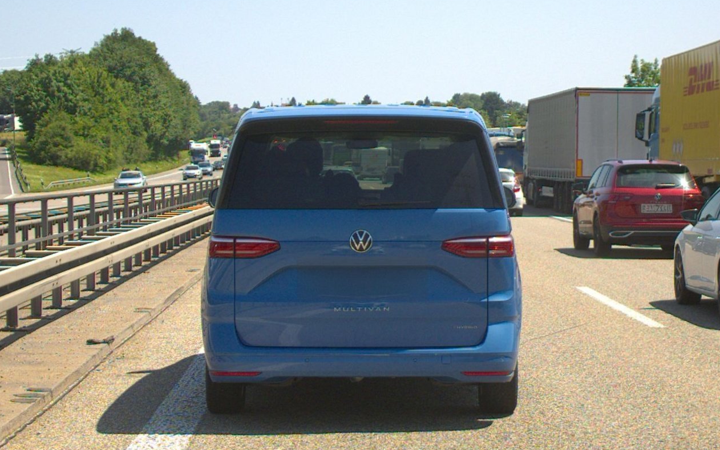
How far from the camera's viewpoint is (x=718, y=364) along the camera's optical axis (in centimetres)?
1489

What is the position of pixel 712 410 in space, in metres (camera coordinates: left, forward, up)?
(-2.18, 12.09, -1.14)

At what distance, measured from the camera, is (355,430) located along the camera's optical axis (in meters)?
11.2

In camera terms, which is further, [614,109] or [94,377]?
[614,109]

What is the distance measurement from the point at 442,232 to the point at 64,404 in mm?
2939

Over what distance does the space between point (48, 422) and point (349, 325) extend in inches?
76.7

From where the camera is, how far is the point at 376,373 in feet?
35.4

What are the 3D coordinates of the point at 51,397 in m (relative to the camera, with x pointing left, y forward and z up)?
(1.93, 12.22, -1.07)

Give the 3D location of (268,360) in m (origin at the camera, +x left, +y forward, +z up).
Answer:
(0.51, 10.84, -0.74)

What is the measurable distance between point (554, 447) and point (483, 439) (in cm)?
51

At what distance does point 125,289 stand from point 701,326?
6.74 metres

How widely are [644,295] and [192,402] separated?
10.9m

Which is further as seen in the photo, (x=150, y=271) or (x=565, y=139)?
(x=565, y=139)

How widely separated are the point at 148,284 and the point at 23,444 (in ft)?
40.4

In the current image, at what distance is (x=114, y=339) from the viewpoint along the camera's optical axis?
15796 millimetres

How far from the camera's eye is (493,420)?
38.3ft

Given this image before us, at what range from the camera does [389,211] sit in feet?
35.6

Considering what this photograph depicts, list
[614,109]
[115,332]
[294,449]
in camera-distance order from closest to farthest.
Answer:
[294,449] → [115,332] → [614,109]

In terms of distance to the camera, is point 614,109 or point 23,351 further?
point 614,109

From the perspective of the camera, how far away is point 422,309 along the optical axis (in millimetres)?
10861

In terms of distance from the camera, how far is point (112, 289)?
21691 mm

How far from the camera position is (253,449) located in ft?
34.2

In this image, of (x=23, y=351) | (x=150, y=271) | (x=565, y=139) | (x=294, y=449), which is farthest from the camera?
(x=565, y=139)
